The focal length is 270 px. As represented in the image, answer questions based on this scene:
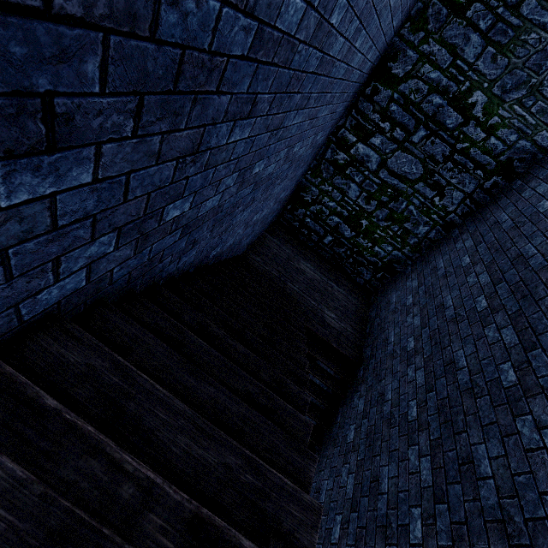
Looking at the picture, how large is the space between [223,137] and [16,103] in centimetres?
134

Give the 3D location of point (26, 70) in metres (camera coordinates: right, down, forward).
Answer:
(-0.66, -0.54, 0.73)

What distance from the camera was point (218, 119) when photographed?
1741 mm

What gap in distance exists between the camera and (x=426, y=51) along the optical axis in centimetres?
562

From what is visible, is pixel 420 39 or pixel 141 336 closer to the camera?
pixel 141 336

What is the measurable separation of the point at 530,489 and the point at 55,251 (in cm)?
420

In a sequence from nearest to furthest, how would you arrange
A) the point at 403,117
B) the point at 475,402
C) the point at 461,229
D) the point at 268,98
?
the point at 268,98 < the point at 475,402 < the point at 403,117 < the point at 461,229

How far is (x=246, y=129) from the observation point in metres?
2.21

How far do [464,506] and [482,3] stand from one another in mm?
7933

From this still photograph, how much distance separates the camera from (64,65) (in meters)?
0.80

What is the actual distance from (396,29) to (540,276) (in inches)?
201

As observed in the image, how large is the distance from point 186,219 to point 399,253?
7149 mm

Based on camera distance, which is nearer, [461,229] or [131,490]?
[131,490]

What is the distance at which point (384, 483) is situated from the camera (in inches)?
155

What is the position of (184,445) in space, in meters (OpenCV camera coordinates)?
(-0.48, 0.92, 1.47)

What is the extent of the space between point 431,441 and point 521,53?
7.06 m

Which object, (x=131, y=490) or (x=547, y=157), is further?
(x=547, y=157)

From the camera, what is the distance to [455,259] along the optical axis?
20.2 feet

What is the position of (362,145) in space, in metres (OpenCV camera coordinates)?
(2.24, -3.23, 6.92)

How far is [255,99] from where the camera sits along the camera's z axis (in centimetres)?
201

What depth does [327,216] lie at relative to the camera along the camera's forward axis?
8.20m

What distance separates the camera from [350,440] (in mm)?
5203

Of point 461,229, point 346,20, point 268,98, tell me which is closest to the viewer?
point 268,98
